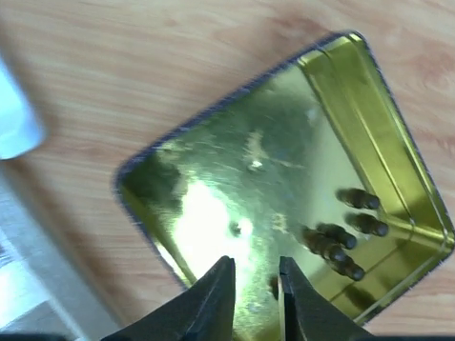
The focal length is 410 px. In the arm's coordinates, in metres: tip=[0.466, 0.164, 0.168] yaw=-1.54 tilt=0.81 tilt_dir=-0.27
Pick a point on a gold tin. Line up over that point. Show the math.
Gold tin: at (236, 184)
Where the gripper would land: (204, 221)
Error right in the picture ≈ 0.022 m
Error up in the picture ≈ 0.024 m
Picture right, in the arm's axes = (cos(yaw), sin(yaw)) = (cos(-1.54), sin(-1.54)) = (0.031, -1.000)
Picture up, in the arm's axes = (-sin(yaw), cos(yaw)) = (1.000, 0.031)
Move = error right × picture right + error up × picture up = 0.022 × (0.031, -1.000) + 0.024 × (1.000, 0.031) = (0.025, -0.021) m
Goal = tip + move = (0.466, 0.164) + (0.025, -0.021) = (0.491, 0.143) m
Distance to move = √(0.025² + (-0.021)²) = 0.033 m
Lined up to begin with (within 0.02 m)? 0.033 ≥ 0.02, so no
